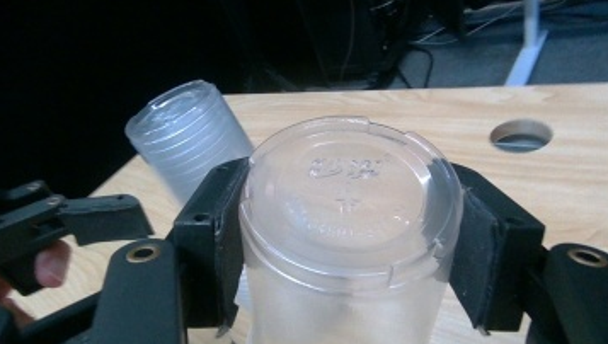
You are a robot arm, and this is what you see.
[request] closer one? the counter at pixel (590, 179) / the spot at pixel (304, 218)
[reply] the spot at pixel (304, 218)
